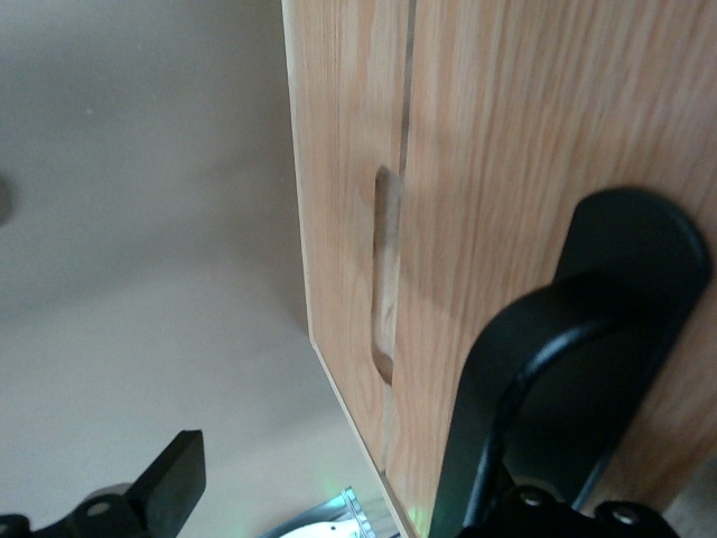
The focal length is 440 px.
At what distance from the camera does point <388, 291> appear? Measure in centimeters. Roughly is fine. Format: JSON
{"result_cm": 22}
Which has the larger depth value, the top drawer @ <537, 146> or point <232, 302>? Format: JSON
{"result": "point <232, 302>"}
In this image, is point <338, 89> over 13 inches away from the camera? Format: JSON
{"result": false}
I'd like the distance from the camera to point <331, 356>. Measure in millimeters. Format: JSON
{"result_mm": 356}
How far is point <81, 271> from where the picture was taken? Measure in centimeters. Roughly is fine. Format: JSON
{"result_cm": 31}
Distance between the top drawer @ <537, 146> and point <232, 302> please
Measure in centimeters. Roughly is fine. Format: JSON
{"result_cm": 31}
